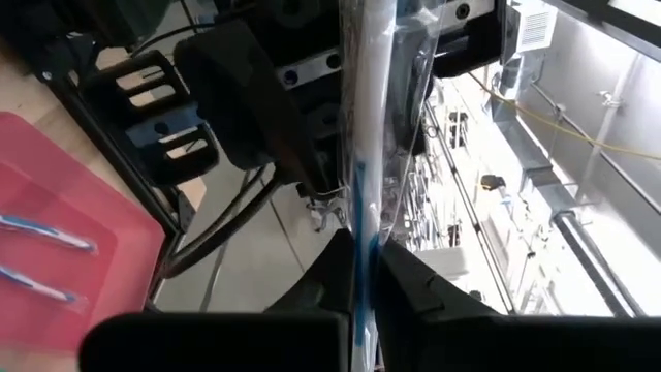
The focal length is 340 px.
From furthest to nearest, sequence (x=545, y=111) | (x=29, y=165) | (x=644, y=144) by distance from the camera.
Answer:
(x=545, y=111), (x=644, y=144), (x=29, y=165)

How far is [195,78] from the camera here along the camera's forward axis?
0.131m

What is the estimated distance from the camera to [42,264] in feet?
1.260

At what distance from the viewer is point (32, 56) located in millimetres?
386

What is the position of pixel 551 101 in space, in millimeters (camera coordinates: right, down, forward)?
(2302, -897, 3472)

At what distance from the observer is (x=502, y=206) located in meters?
3.823

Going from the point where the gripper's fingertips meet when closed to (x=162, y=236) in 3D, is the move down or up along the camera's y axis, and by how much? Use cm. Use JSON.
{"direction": "down", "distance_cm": 5.5}

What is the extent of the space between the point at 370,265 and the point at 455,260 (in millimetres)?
4240

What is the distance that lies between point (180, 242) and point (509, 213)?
3.881 meters

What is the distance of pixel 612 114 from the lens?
275.7 centimetres

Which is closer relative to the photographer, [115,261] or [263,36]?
[263,36]

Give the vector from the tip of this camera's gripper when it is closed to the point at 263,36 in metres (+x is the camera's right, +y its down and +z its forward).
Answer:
(-0.041, -0.087, 0.042)

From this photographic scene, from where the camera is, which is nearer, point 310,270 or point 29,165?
point 310,270

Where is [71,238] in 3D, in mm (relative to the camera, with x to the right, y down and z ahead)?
(-326, 64, 417)

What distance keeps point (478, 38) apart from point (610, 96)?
347.7 cm

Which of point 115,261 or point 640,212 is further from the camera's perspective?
point 640,212

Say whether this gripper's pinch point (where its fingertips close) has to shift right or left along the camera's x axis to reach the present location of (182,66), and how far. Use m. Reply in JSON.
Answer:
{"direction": "left", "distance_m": 0.068}

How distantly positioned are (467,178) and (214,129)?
4.359m

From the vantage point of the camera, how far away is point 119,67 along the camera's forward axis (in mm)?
134

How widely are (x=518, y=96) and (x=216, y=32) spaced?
4.537 metres

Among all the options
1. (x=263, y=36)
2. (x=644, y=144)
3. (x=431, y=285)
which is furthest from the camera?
(x=644, y=144)

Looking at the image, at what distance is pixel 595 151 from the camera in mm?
3022

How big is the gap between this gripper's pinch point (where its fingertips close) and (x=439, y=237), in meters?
4.356

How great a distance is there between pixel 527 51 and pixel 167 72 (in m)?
4.145

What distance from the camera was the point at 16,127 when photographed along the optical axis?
32.6 centimetres

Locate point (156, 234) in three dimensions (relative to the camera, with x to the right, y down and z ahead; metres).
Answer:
(-0.262, 0.070, 0.501)

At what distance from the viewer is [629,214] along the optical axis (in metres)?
2.780
